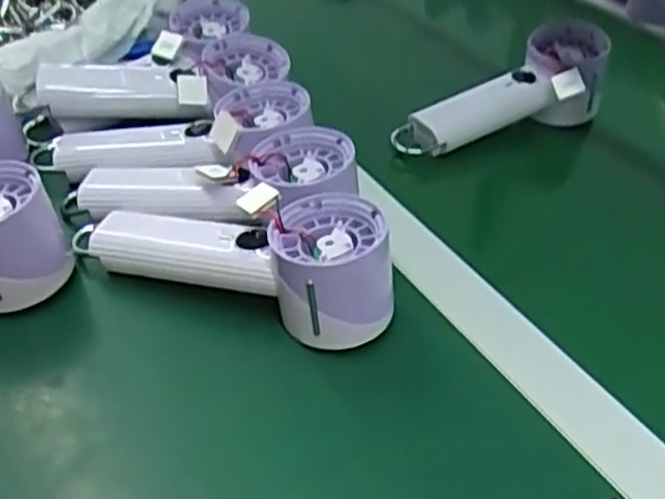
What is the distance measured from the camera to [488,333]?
54.8 cm

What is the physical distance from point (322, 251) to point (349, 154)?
78 millimetres

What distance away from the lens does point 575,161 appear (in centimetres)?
64.4

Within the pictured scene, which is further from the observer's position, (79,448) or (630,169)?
(630,169)

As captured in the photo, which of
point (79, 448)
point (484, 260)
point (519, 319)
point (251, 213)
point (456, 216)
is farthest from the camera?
point (484, 260)

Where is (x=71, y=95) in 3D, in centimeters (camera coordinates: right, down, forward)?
(-18.6, -11.0, 51.9)

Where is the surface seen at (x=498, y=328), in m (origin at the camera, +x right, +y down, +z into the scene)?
(0.123, 0.059, 0.548)

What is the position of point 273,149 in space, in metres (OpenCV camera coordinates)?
(-0.035, -0.060, 0.438)

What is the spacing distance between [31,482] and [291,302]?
15.0 centimetres

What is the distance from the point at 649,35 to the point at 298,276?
496 mm

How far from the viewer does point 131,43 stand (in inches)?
22.60

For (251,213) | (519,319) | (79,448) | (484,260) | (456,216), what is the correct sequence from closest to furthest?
(79,448) → (251,213) → (519,319) → (456,216) → (484,260)

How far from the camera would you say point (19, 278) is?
39.5 cm

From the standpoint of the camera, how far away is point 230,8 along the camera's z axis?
0.561m

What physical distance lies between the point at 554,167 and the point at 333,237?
31.9 centimetres

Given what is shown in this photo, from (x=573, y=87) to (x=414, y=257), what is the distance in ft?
0.613

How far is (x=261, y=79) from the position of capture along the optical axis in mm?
520

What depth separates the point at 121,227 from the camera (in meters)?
0.437

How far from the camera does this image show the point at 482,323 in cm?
54.4

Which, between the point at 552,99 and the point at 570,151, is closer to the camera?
the point at 552,99

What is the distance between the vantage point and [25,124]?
0.515 meters

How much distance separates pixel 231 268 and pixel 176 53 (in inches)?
8.40
